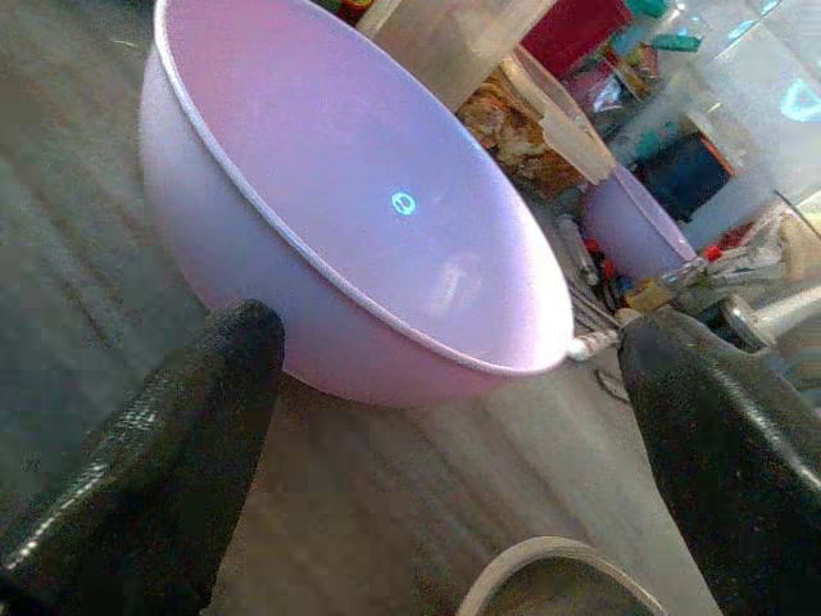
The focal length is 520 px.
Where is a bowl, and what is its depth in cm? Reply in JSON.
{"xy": [317, 189], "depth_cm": 19.8}
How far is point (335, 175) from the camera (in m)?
0.20
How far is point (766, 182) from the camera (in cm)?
55.3
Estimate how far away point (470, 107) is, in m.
0.39
